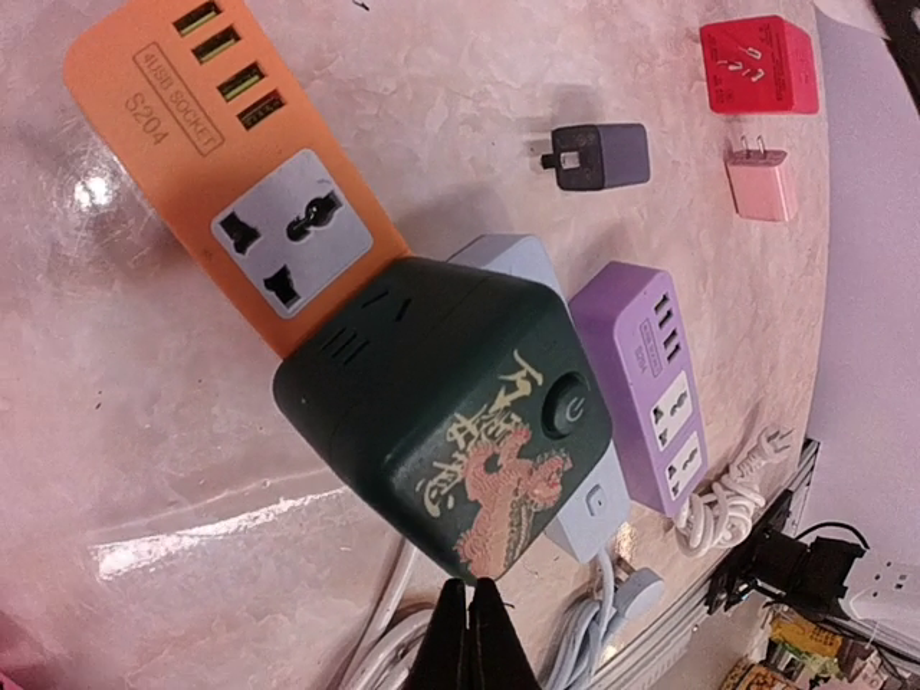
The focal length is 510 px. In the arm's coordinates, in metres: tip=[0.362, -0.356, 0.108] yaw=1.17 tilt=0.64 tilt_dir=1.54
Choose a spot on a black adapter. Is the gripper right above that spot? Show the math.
Black adapter: at (446, 394)
Going straight down, the gripper lands at: (306, 437)
Gap right in the image ≈ 0.001 m
Gap up in the image ≈ 0.041 m
Image right, in the arm's axes = (cos(yaw), sin(yaw)) = (cos(1.17), sin(1.17)) = (0.390, 0.921)
Image up, in the arm's axes = (-sin(yaw), cos(yaw)) = (-0.921, 0.390)
Move = gap right · image right + gap up · image up = 0.001 · (0.390, 0.921) + 0.041 · (-0.921, 0.390) = (-0.037, 0.017) m
New position = tip + move = (0.362, -0.356) + (-0.037, 0.017) = (0.325, -0.339) m
Distance to move = √((-0.037)² + 0.017²) = 0.041 m
Lined up (within 0.02 m)? 0.041 ≥ 0.02, so no
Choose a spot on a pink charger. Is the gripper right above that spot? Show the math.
Pink charger: at (762, 180)
Going straight down, the gripper lands at: (306, 437)
Gap right in the image ≈ 0.284 m
Gap up in the image ≈ 0.105 m
Image right, in the arm's axes = (cos(yaw), sin(yaw)) = (cos(1.17), sin(1.17)) = (0.390, 0.921)
Image up, in the arm's axes = (-sin(yaw), cos(yaw)) = (-0.921, 0.390)
Move = gap right · image right + gap up · image up = 0.284 · (0.390, 0.921) + 0.105 · (-0.921, 0.390) = (0.014, 0.303) m
New position = tip + move = (0.362, -0.356) + (0.014, 0.303) = (0.376, -0.053) m
Distance to move = √(0.014² + 0.303²) = 0.303 m
Lined up (within 0.02 m)? 0.303 ≥ 0.02, so no
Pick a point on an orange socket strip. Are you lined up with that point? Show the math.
Orange socket strip: at (183, 85)
Going straight down, the gripper lands at: (306, 437)
Gap right in the image ≈ -0.036 m
Gap up in the image ≈ 0.111 m
Image right, in the arm's axes = (cos(yaw), sin(yaw)) = (cos(1.17), sin(1.17)) = (0.390, 0.921)
Image up, in the arm's axes = (-sin(yaw), cos(yaw)) = (-0.921, 0.390)
Move = gap right · image right + gap up · image up = -0.036 · (0.390, 0.921) + 0.111 · (-0.921, 0.390) = (-0.116, 0.010) m
New position = tip + move = (0.362, -0.356) + (-0.116, 0.010) = (0.246, -0.346) m
Distance to move = √((-0.116)² + 0.010²) = 0.116 m
Lined up (within 0.02 m)? 0.116 ≥ 0.02, so no
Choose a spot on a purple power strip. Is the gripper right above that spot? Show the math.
Purple power strip: at (624, 312)
Going straight down, the gripper lands at: (306, 437)
Gap right in the image ≈ 0.130 m
Gap up in the image ≈ 0.033 m
Image right, in the arm's axes = (cos(yaw), sin(yaw)) = (cos(1.17), sin(1.17)) = (0.390, 0.921)
Image up, in the arm's axes = (-sin(yaw), cos(yaw)) = (-0.921, 0.390)
Move = gap right · image right + gap up · image up = 0.130 · (0.390, 0.921) + 0.033 · (-0.921, 0.390) = (0.020, 0.133) m
New position = tip + move = (0.362, -0.356) + (0.020, 0.133) = (0.382, -0.223) m
Distance to move = √(0.020² + 0.133²) = 0.134 m
Lined up (within 0.02 m)? 0.134 ≥ 0.02, so no
